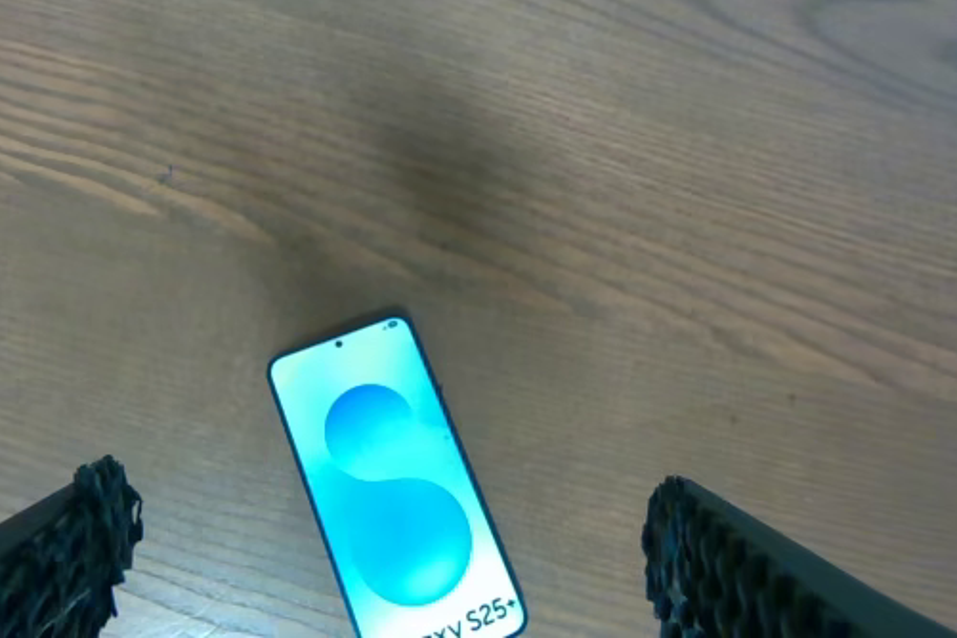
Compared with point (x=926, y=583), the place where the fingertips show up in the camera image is higher.
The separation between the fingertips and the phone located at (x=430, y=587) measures 8 inches.
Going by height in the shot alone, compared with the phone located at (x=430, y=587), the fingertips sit higher.
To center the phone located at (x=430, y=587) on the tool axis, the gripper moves 1 inch to the right and 7 inches down.
